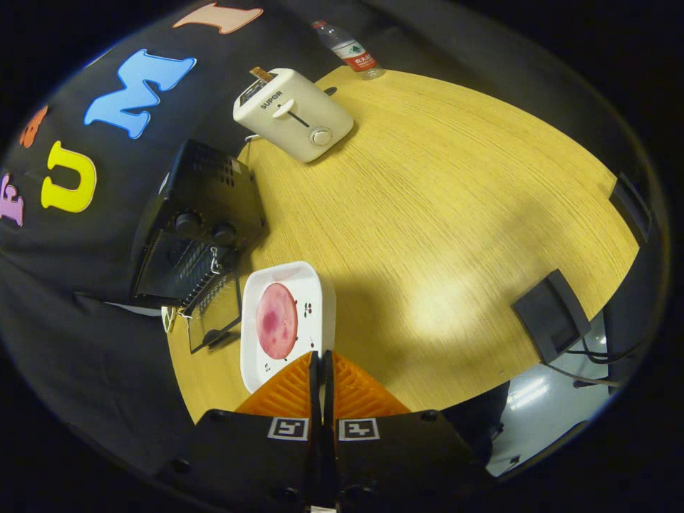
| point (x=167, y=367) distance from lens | 60 cm |
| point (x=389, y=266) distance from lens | 25 cm |
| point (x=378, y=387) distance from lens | 10 cm |
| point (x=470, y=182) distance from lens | 22 cm |
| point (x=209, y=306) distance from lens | 44 cm |
